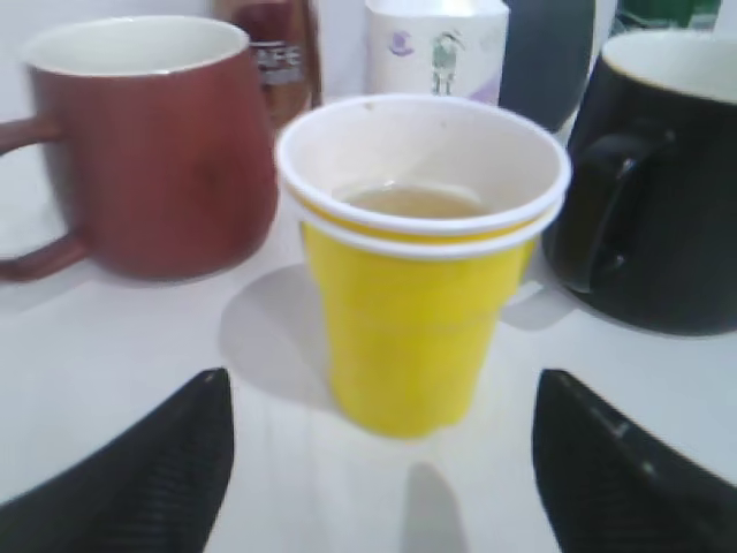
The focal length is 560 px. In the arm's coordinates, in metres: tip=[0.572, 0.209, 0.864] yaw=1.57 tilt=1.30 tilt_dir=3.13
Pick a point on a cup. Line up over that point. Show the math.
Cup: pixel (416, 288)
Spot straight below the gripper: (370, 531)
Error right in the picture ≈ 0.006 m
Error up in the picture ≈ 0.022 m
Picture right, in the arm's axes = (cos(yaw), sin(yaw)) = (cos(1.57), sin(1.57)) = (0.001, 1.000)
Picture up, in the arm's axes = (-sin(yaw), cos(yaw)) = (-1.000, 0.001)
Move = error right × picture right + error up × picture up = 0.006 × (0.001, 1.000) + 0.022 × (-1.000, 0.001) = (-0.022, 0.006) m
Goal = tip + move = (0.572, 0.209) + (-0.022, 0.006) = (0.550, 0.215) m
Distance to move = √((-0.022)² + 0.006²) = 0.023 m
Already lined up (within 0.02 m)? 0.023 ≥ 0.02, so no
